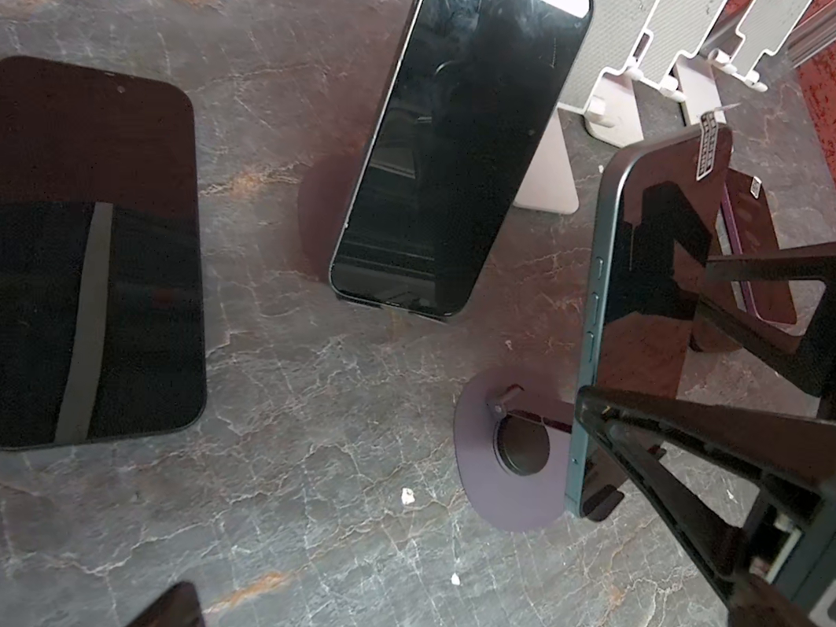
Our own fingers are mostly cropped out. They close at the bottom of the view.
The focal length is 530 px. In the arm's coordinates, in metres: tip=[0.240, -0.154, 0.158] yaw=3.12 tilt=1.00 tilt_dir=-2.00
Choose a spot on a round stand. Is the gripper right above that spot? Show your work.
Round stand: at (500, 448)
Spot straight below the gripper: (261, 584)
Gap right in the picture ≈ 0.115 m
Gap up in the picture ≈ 0.058 m
Picture right, in the arm's axes = (cos(yaw), sin(yaw)) = (cos(3.12), sin(3.12)) = (-1.000, 0.022)
Picture up, in the arm's axes = (-sin(yaw), cos(yaw)) = (-0.022, -1.000)
Move = gap right × picture right + gap up × picture up = 0.115 × (-1.000, 0.022) + 0.058 × (-0.022, -1.000) = (-0.116, -0.055) m
Goal = tip + move = (0.240, -0.154) + (-0.116, -0.055) = (0.124, -0.209) m
Distance to move = √((-0.116)² + (-0.055)²) = 0.128 m
Lined up (within 0.02 m)? 0.128 ≥ 0.02, so no
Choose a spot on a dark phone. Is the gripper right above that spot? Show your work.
Dark phone: at (91, 293)
Spot straight below the gripper: (261, 584)
Gap right in the picture ≈ -0.079 m
Gap up in the picture ≈ 0.096 m
Picture right, in the arm's axes = (cos(yaw), sin(yaw)) = (cos(3.12), sin(3.12)) = (-1.000, 0.022)
Picture up, in the arm's axes = (-sin(yaw), cos(yaw)) = (-0.022, -1.000)
Move = gap right × picture right + gap up × picture up = -0.079 × (-1.000, 0.022) + 0.096 × (-0.022, -1.000) = (0.077, -0.098) m
Goal = tip + move = (0.240, -0.154) + (0.077, -0.098) = (0.317, -0.252) m
Distance to move = √(0.077² + (-0.098)²) = 0.125 m
Lined up (within 0.02 m)? 0.125 ≥ 0.02, so no
